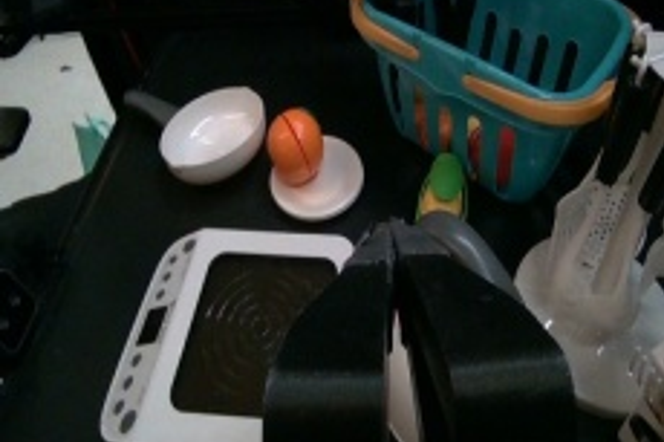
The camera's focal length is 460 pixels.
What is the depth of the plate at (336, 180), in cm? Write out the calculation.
Actual size ≈ 9.6 cm
Edges: (284, 206), (356, 158)
Apparent size = √((356 - 284)² + (206 - 158)²) = 87 px
Depth = focal length × actual size / apparent size = 460 × 9.6 / 87 = 50.8 cm
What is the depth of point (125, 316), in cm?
45.3
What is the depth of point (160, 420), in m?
0.355
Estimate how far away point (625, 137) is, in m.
0.285
